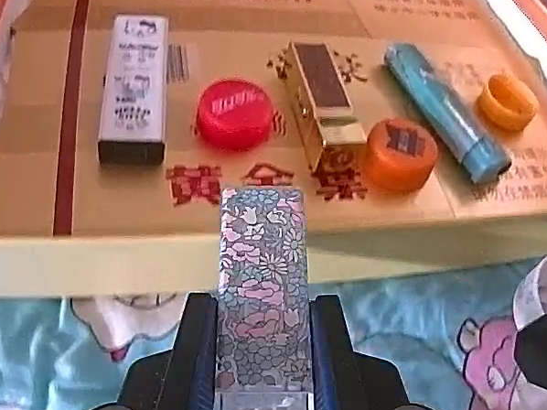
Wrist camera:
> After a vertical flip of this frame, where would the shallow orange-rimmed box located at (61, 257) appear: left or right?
Left
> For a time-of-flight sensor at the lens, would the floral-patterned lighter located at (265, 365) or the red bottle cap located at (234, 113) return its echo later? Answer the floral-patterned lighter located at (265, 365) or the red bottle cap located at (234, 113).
The red bottle cap
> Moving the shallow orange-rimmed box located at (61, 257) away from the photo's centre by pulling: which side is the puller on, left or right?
Left
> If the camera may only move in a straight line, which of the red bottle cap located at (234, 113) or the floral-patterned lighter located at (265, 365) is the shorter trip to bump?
The floral-patterned lighter
